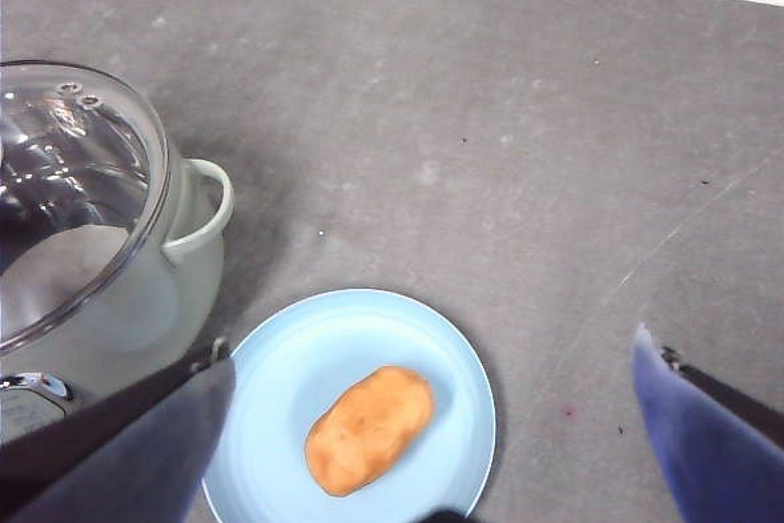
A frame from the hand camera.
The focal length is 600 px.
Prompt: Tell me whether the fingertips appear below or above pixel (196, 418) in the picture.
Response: above

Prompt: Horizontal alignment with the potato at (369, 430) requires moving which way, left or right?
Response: left

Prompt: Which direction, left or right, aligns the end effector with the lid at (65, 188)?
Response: left

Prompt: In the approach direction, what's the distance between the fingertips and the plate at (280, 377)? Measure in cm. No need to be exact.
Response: 26

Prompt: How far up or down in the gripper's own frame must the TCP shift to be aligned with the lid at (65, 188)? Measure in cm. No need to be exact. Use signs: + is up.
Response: -6

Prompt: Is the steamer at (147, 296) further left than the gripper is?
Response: yes

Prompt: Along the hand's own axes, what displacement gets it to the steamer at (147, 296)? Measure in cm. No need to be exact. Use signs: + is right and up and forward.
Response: -18, -10, 23

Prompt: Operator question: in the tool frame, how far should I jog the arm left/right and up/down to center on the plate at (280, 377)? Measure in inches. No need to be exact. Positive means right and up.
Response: -5, -7

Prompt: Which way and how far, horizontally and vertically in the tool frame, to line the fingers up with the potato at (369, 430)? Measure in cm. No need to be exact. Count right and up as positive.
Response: -4, -17

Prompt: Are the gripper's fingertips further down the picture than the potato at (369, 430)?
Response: no

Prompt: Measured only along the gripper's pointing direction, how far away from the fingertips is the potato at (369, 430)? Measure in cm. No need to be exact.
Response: 19

